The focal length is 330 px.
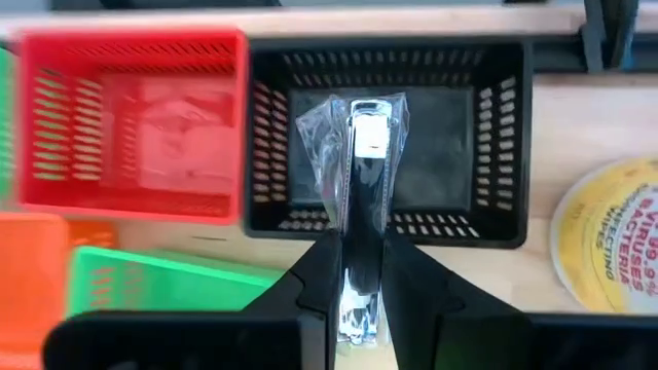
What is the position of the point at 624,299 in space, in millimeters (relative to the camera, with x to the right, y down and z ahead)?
(142, 55, 159)

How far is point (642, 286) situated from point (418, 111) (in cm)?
14.7

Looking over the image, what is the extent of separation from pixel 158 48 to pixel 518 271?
278mm

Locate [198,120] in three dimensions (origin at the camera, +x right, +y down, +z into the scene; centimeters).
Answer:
(-9.7, -4.9, 24.8)

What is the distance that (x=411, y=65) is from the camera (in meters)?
0.202

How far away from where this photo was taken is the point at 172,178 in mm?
253

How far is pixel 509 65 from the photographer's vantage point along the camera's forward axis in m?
0.183

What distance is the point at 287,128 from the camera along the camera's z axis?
240mm

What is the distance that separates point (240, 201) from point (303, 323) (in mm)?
162

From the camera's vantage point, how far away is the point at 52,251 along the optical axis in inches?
10.69

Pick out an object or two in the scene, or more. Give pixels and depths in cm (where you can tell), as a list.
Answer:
- black tray [483, 134]: 21.2 cm
- clear packet [354, 144]

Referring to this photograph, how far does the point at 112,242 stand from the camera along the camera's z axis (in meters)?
0.257

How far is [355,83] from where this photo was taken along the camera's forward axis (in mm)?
228

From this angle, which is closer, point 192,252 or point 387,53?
point 387,53

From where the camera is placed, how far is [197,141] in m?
0.249

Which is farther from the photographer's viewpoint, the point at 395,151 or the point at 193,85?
the point at 193,85

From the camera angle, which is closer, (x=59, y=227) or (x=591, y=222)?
(x=591, y=222)

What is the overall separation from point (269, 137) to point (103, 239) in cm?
15.2
